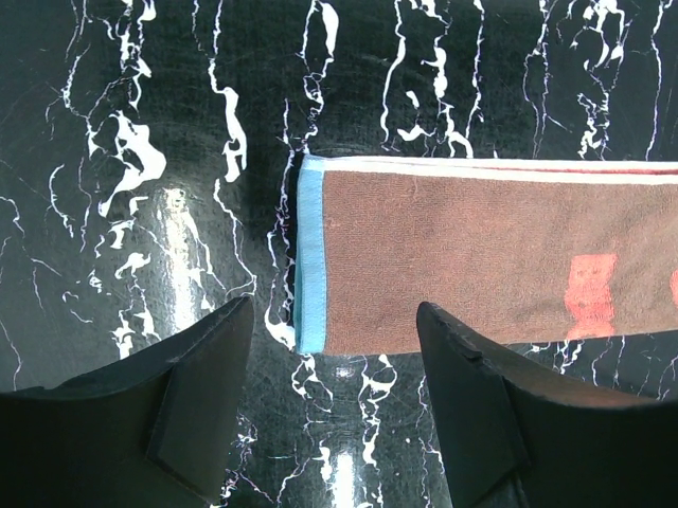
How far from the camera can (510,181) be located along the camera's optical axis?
0.898 ft

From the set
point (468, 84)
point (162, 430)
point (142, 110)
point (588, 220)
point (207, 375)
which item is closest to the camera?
point (162, 430)

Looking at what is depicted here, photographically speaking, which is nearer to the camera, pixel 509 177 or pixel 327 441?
pixel 509 177

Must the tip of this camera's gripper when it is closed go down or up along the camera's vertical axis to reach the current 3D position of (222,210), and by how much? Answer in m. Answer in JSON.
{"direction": "up", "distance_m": 0.048}

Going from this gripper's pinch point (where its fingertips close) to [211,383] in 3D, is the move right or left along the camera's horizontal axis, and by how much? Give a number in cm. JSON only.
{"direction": "left", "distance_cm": 3.0}

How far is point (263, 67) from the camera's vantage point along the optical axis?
23.2 centimetres

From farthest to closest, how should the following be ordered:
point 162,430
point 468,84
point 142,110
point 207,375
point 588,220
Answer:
point 588,220
point 468,84
point 142,110
point 207,375
point 162,430

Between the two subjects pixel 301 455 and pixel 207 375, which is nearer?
pixel 207 375

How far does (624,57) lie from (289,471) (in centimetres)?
36.8

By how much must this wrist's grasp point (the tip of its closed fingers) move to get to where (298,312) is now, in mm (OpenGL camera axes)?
(-23, -14, -99)

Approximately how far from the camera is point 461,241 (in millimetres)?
278

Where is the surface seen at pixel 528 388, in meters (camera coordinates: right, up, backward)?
(0.032, -0.023, -0.071)

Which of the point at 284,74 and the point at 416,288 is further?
the point at 416,288

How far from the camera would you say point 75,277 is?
238 mm

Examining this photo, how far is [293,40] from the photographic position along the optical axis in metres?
0.232

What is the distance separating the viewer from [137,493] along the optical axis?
72 millimetres

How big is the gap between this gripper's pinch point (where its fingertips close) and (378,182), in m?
0.125

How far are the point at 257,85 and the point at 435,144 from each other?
11.4 centimetres

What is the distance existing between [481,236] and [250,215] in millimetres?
153

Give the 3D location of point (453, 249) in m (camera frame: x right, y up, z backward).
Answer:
(0.076, 0.006, -0.278)

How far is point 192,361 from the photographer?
8.9cm

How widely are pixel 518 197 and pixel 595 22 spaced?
0.121 meters

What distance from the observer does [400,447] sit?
0.311 meters

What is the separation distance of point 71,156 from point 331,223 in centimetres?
14.7

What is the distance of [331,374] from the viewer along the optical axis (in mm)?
285

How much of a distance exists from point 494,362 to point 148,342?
0.228 meters

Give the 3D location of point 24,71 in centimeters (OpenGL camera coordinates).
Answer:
(-16.2, 9.6, -21.0)
